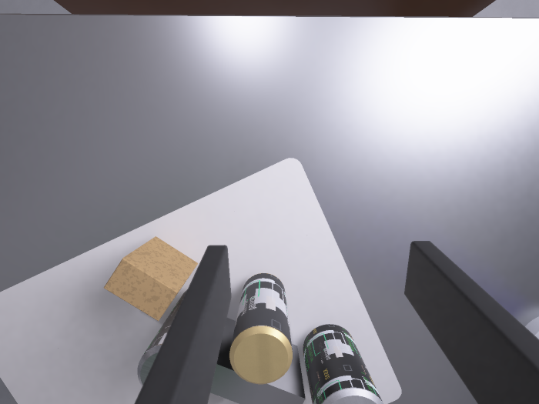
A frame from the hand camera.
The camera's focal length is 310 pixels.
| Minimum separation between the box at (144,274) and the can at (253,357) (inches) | 2.4 |
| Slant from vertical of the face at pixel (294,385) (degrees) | 0 |
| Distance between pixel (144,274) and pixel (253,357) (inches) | 5.0 |
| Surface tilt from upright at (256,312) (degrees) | 0 |
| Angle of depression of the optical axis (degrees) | 83 |
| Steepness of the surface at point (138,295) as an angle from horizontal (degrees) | 0 |
